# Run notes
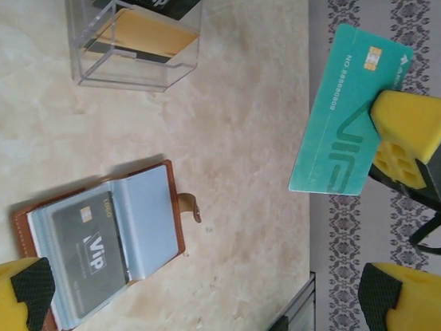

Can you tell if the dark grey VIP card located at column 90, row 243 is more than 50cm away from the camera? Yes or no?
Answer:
No
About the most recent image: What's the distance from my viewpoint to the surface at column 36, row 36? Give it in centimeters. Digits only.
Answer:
21.3
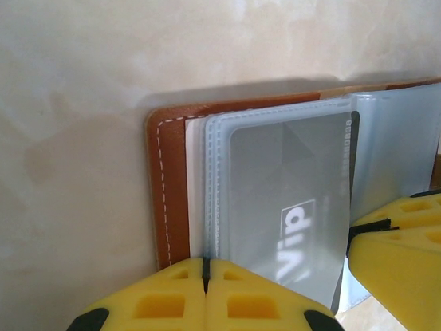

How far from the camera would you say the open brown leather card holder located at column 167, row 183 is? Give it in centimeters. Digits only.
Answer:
8.0
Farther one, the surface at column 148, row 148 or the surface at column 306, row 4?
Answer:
surface at column 306, row 4
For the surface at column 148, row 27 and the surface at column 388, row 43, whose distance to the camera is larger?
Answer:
surface at column 388, row 43
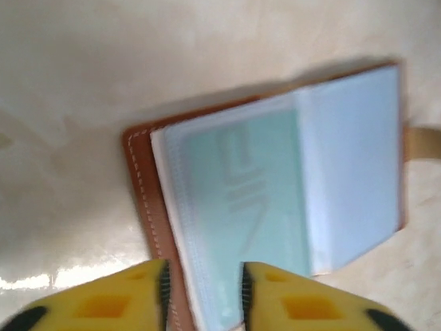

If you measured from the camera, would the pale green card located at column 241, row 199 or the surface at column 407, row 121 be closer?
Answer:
pale green card located at column 241, row 199
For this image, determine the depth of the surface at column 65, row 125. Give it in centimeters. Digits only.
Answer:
9.9
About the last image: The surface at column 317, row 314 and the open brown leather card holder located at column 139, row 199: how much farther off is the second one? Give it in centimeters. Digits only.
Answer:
4.0
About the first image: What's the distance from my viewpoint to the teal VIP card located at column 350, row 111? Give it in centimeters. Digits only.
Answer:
16.8
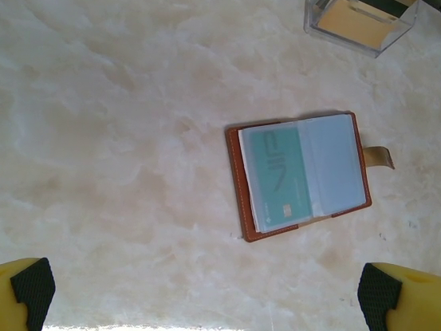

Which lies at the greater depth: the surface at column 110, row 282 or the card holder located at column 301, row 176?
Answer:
card holder located at column 301, row 176
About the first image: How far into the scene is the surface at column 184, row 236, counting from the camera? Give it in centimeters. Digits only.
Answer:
36.0
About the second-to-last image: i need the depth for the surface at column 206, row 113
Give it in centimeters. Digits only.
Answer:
11.8
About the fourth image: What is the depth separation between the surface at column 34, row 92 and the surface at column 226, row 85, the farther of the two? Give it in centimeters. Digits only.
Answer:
6.8
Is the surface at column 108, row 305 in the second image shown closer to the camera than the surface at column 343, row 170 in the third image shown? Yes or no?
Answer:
Yes
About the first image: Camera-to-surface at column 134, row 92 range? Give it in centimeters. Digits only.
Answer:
29.3
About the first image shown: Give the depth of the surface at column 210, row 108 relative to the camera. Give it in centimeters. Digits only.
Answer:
40.3
